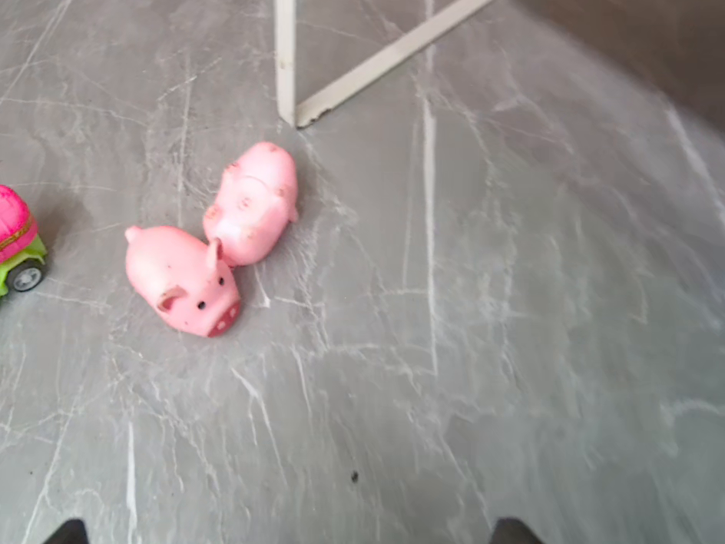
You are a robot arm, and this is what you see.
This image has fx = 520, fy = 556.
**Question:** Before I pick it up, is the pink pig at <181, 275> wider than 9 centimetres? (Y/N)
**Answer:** N

